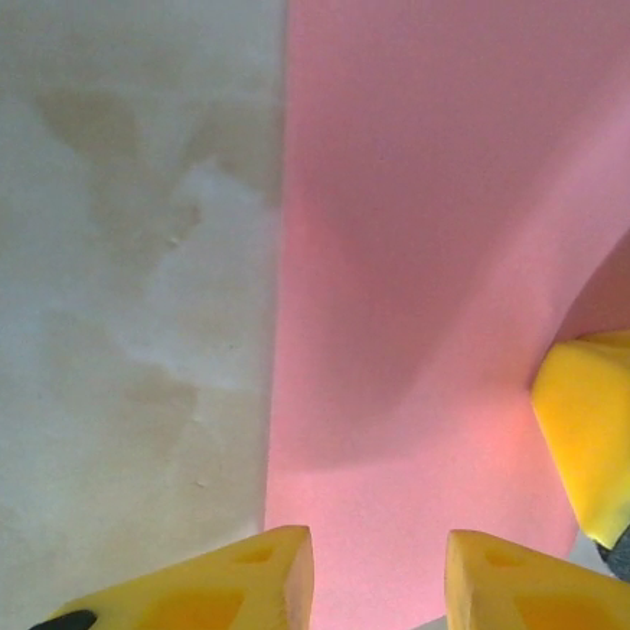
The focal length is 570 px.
(1) The tall narrow strip near (472, 216): how far in front of the fingers, along the direction the hand points in cm?
Solution: 3.0 cm
(2) Across and up/down, how far is the tall narrow strip near (472, 216) from where the TCP is pointing in cm?
Solution: right: 1.6 cm / up: 4.9 cm
